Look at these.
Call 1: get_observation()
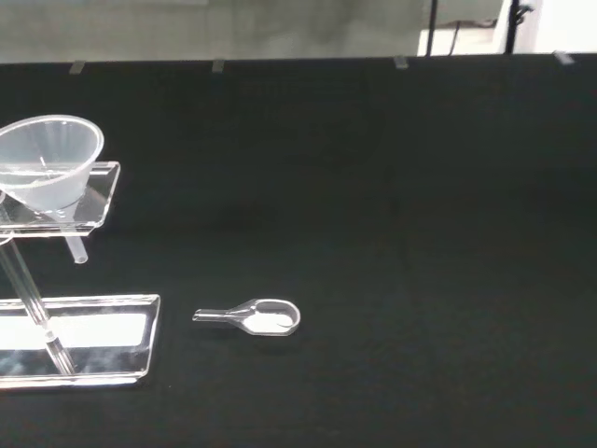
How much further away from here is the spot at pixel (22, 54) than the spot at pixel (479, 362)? 0.659 m, approximately.
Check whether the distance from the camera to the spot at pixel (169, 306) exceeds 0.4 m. yes
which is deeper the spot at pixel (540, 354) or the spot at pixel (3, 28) The more distant is the spot at pixel (3, 28).
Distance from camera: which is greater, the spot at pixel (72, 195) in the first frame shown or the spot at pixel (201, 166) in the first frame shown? The spot at pixel (201, 166) in the first frame shown, I'd say.
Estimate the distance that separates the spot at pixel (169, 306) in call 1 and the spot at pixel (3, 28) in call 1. 0.883 m or so.
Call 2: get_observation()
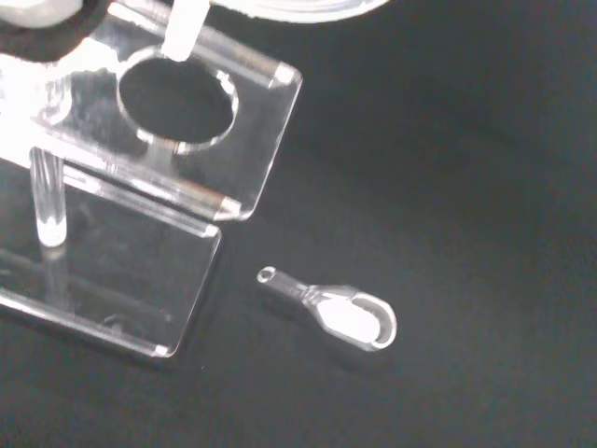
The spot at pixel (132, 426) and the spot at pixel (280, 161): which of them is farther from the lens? The spot at pixel (280, 161) is the farther one.
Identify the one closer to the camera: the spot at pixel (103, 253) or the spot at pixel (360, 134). Closer: the spot at pixel (103, 253)
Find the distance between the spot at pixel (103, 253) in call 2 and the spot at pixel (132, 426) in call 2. Best guess: 0.111 m.
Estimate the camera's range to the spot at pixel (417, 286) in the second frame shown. That's 0.450 m.
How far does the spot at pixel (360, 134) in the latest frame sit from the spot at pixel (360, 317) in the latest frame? 0.167 m
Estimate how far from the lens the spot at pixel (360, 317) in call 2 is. That's 0.413 m.
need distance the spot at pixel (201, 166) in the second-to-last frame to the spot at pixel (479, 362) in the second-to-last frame It comes to 0.427 m.
